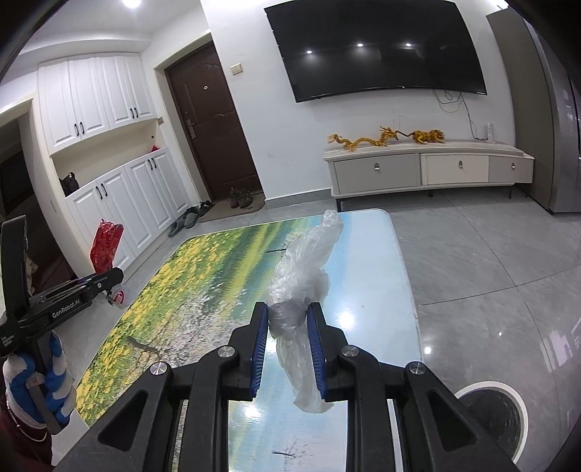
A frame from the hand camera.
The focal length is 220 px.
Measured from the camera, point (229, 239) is 559 mm away.
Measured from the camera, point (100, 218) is 1360 mm away.
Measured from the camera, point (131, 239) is 1693 mm away.
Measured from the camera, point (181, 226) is 2241 mm away.
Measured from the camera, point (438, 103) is 1095 mm away.
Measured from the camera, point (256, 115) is 1491 mm away.
